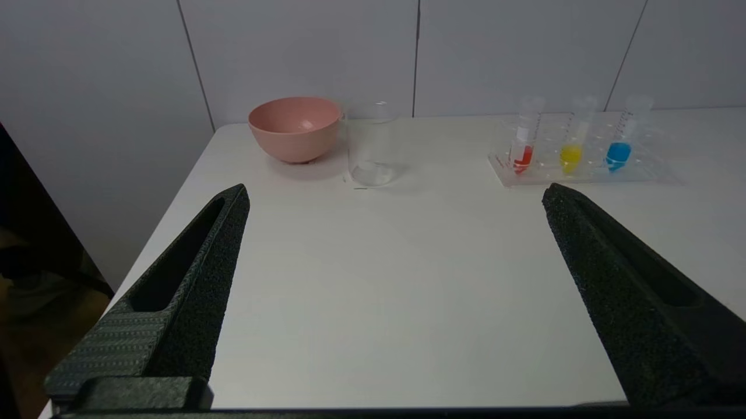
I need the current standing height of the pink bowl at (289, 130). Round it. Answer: Its top is 0.07 metres up.
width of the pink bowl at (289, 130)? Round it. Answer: roughly 0.13 metres
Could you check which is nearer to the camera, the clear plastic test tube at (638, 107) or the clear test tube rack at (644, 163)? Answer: The clear plastic test tube.
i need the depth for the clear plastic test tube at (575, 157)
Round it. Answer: The clear plastic test tube at (575, 157) sits about 0.54 metres away.
